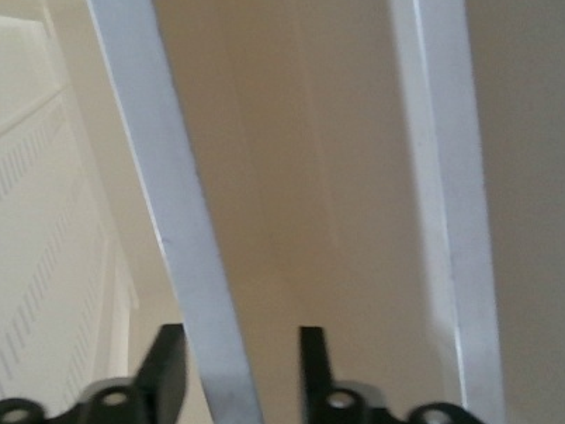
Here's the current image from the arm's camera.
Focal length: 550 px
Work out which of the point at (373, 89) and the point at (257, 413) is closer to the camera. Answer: the point at (257, 413)
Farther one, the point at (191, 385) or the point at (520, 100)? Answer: the point at (191, 385)
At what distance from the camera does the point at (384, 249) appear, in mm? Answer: 191 millimeters
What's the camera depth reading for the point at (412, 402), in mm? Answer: 204 millimeters
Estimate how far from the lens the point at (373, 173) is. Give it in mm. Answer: 183 millimeters
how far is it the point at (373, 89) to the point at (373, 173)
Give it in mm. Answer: 33 millimeters
